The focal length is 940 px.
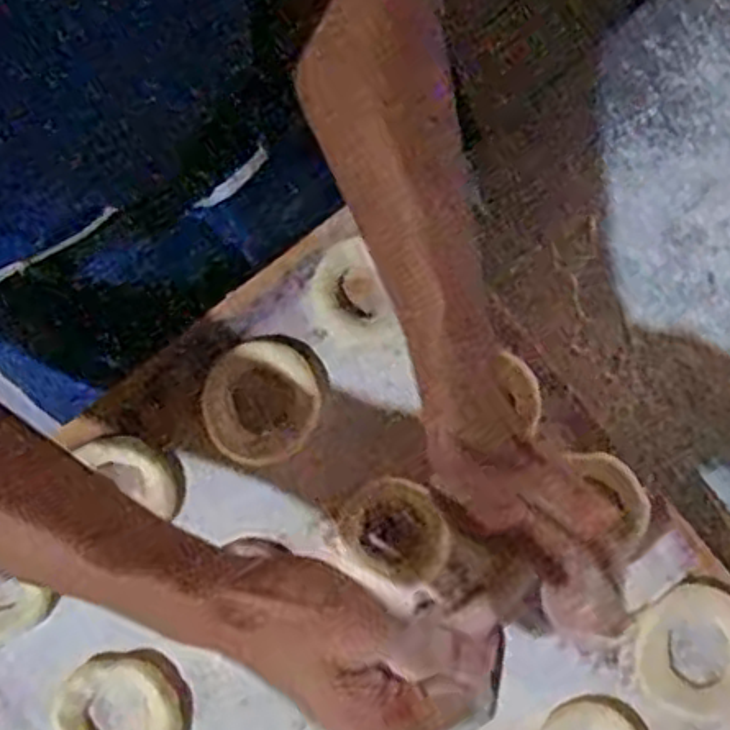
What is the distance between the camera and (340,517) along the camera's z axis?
1.658 feet

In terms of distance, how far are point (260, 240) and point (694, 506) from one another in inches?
11.38

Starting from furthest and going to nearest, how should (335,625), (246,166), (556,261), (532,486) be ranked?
(556,261), (246,166), (532,486), (335,625)

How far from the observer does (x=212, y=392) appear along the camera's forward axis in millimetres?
515

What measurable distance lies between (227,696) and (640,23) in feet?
1.514

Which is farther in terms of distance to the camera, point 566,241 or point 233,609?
point 566,241

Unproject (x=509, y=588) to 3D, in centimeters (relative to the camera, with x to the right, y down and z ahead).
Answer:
(6.2, 9.6, 40.6)

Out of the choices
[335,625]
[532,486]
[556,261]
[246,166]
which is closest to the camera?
[335,625]

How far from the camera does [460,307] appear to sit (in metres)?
0.429

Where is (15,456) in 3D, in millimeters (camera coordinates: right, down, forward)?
(-150, 39, 408)

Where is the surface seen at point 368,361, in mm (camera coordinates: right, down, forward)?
(2, -2, 519)

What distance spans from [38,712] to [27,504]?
6.49 inches

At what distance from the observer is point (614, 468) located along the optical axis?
19.57 inches

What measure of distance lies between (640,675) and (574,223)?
258mm

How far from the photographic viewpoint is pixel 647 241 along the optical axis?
1.830 ft

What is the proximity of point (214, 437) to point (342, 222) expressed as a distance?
0.137 metres

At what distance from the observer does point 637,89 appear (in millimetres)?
572

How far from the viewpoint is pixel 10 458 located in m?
0.406

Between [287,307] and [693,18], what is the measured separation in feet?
1.019

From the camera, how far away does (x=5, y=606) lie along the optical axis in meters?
0.507

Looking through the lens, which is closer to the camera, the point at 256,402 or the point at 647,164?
the point at 256,402

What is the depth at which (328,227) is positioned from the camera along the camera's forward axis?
51.8 centimetres
